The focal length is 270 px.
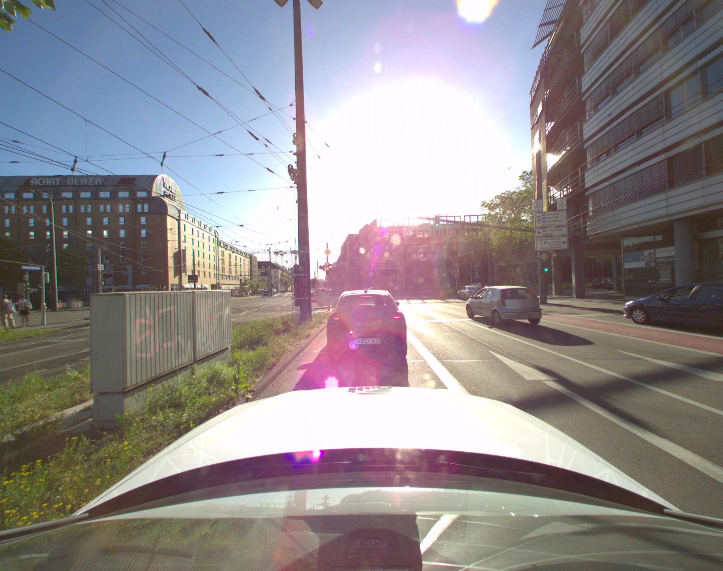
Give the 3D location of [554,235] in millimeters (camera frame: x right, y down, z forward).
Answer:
(13921, -3564, 20040)

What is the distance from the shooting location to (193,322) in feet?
13.7

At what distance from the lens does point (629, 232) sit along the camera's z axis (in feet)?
55.5

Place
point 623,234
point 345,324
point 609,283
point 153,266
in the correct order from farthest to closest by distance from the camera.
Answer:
point 153,266, point 609,283, point 623,234, point 345,324

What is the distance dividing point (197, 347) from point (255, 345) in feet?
8.93

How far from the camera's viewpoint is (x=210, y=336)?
4536 mm

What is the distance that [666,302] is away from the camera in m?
8.97

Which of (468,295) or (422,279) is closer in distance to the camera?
(468,295)

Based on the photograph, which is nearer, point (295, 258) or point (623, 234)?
point (295, 258)

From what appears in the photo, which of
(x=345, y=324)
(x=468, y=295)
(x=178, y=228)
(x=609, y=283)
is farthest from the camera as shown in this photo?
(x=178, y=228)

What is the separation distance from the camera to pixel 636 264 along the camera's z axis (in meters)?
17.6

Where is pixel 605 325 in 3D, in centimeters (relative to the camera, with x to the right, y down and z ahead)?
(831, 143, 942)

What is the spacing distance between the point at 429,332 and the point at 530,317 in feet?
12.0

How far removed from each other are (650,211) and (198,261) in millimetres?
86956

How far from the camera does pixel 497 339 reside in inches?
295

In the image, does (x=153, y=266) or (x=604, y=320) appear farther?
(x=153, y=266)

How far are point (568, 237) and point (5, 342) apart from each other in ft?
108

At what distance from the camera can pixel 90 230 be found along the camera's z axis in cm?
5887

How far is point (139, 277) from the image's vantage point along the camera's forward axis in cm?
5933

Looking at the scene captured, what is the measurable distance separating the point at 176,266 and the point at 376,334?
73.8m

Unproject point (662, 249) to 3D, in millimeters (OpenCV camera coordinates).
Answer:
(17232, -1975, 15765)

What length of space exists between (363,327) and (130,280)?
69004mm

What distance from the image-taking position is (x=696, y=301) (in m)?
8.12
